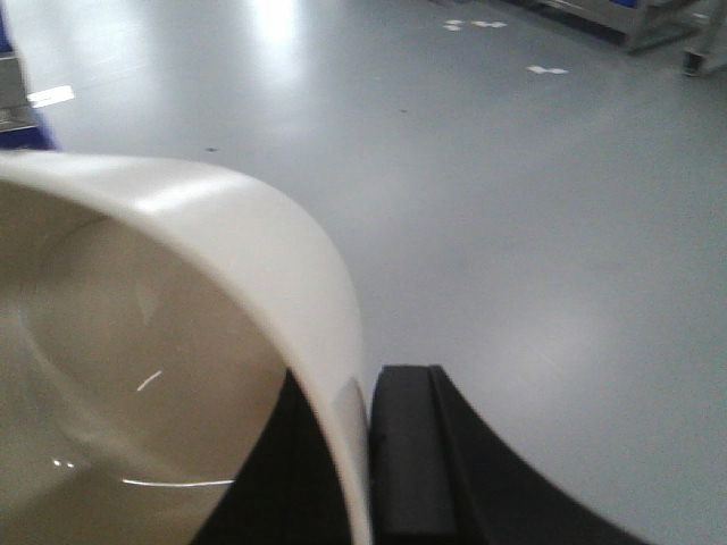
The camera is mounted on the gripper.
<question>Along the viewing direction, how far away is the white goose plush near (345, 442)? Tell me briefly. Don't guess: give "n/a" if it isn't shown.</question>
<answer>n/a</answer>
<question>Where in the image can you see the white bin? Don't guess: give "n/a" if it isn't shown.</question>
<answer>(228, 261)</answer>
